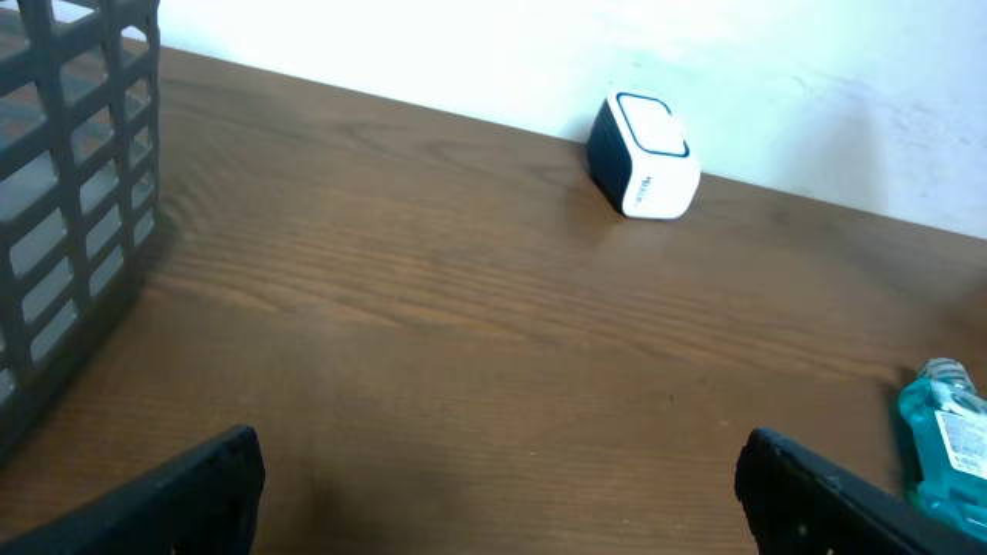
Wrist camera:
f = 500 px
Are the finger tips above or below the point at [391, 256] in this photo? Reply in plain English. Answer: In the photo, the finger tips are below the point at [391, 256].
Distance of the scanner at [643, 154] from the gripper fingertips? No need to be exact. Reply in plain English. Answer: The gap between the jaw tips and the scanner at [643, 154] is about 43 centimetres.
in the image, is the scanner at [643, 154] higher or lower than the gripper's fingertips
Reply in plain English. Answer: In the image, the scanner at [643, 154] appears higher than the gripper's fingertips.
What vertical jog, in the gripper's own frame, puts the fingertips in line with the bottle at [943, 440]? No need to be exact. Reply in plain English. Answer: The TCP, moving up or down in the tool frame to center on the bottle at [943, 440], needs to go 17 centimetres down.
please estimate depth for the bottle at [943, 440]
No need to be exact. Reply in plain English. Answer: Measured from the camera, the bottle at [943, 440] is 32 centimetres away.
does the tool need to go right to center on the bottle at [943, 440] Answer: yes
